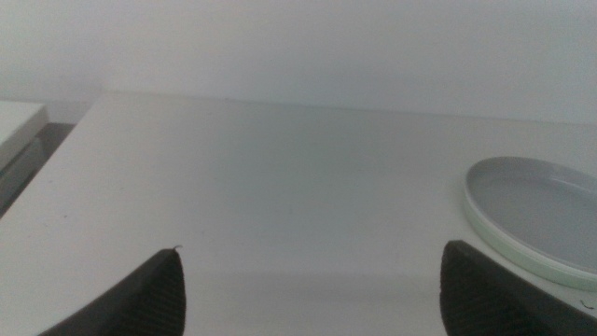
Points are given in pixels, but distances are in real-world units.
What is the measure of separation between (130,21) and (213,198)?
294 millimetres

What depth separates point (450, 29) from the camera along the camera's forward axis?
23.46 inches

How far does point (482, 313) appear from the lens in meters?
0.096

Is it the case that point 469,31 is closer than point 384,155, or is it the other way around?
point 384,155

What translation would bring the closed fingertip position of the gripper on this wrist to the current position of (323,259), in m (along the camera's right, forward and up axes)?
(0.017, 0.239, -0.047)

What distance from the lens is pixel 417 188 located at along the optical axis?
475mm

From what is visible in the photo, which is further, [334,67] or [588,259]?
[334,67]

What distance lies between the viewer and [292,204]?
1.377ft

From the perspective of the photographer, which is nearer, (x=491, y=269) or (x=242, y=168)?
(x=491, y=269)

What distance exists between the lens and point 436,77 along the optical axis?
63.3 centimetres

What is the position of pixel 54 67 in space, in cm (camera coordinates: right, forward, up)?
(-33.1, 57.8, 13.7)

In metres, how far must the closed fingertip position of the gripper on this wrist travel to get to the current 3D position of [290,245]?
0.252

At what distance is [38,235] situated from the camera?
0.351m

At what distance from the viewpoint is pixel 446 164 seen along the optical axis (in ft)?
1.738

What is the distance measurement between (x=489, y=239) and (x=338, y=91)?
12.53 inches

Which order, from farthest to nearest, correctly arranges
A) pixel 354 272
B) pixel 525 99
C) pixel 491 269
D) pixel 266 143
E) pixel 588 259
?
pixel 525 99
pixel 266 143
pixel 588 259
pixel 354 272
pixel 491 269

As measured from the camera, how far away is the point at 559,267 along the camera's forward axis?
354 millimetres

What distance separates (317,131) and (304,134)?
0.023m

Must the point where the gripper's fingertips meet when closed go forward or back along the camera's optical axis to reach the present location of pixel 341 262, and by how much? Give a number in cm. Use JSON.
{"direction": "forward", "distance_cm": 24.0}

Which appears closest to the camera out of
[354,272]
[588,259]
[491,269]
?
[491,269]

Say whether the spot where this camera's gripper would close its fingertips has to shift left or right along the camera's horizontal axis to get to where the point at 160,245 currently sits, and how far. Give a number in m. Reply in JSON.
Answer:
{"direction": "left", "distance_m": 0.119}

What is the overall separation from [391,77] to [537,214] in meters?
0.279

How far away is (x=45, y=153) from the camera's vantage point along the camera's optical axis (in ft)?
1.738

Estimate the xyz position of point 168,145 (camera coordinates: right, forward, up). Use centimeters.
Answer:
(-15.2, 49.7, 2.7)

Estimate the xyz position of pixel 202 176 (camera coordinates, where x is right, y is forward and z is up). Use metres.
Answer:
(-0.100, 0.445, -0.009)

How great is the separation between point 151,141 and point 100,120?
8.6 centimetres

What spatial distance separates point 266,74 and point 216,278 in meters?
0.355
